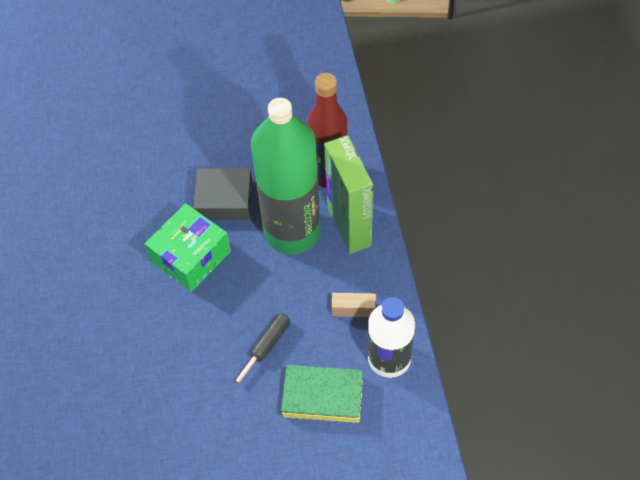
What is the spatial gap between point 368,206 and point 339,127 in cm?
13.0

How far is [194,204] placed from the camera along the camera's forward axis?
5.397 feet

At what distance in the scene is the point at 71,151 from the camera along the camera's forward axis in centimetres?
174.6

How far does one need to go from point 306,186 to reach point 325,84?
5.82 inches

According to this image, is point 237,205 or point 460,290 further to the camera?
point 460,290

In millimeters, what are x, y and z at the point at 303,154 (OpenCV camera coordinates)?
(-22, -115, 1435)

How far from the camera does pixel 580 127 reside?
8.560ft

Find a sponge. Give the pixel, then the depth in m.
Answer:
(322, 393), 1.495 m

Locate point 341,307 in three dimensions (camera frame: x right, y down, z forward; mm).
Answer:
(31, 98, 1554)

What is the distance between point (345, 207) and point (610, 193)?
116.7 centimetres

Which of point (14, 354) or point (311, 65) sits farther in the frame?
point (311, 65)

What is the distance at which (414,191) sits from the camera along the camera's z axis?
253.0 cm

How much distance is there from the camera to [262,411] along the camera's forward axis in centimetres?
150.9

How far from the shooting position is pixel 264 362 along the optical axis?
1547mm

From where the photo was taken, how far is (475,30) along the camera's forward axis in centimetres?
277.4

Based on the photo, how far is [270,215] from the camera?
1.55m

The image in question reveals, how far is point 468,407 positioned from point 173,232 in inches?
36.29

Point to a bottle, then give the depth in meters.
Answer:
(287,180), 1.459 meters

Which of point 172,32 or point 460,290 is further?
point 460,290
